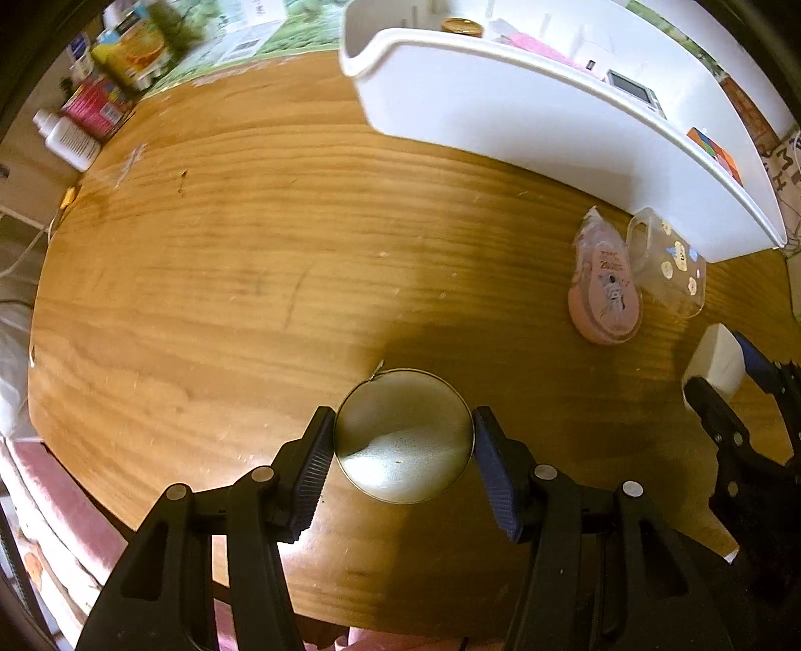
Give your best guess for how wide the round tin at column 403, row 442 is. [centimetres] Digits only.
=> 5.1
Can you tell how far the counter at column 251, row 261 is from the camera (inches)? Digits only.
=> 6.2
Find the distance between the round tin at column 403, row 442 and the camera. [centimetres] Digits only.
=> 10.1
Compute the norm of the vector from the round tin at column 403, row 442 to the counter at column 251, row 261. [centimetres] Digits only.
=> 13.0
